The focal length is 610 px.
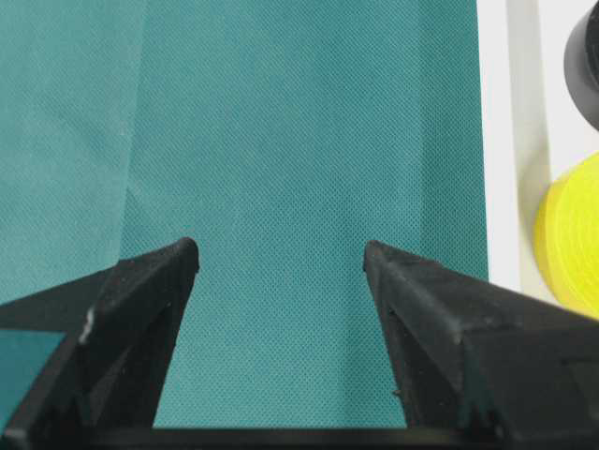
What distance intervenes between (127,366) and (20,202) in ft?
0.48

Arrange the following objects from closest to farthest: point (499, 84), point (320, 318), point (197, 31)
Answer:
1. point (499, 84)
2. point (320, 318)
3. point (197, 31)

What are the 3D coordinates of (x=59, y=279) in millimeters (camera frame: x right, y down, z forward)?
(-92, 18, 237)

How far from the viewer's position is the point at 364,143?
25.1cm

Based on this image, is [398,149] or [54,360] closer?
[54,360]

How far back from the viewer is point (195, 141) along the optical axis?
0.818 feet

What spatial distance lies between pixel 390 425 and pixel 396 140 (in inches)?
4.46

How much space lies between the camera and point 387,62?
258 mm

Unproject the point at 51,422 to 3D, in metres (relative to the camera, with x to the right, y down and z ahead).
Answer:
(-0.031, 0.024, 0.078)

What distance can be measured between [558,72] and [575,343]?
206mm

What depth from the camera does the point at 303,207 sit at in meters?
0.25

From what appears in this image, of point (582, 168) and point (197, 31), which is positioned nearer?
point (582, 168)

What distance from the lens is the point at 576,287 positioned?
22.3 centimetres

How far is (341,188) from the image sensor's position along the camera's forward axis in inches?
9.74

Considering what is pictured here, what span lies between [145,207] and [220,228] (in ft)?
0.10

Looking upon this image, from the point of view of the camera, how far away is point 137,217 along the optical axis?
0.24 m

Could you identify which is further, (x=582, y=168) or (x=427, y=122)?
(x=427, y=122)

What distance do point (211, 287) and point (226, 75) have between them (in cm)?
8.9

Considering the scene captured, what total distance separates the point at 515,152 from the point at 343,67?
0.262ft

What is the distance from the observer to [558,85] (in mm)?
257

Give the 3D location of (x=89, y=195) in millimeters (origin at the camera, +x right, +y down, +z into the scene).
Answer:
(-83, -15, 243)

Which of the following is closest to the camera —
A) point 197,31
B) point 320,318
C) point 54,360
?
point 54,360

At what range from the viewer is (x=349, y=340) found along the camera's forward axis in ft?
0.77
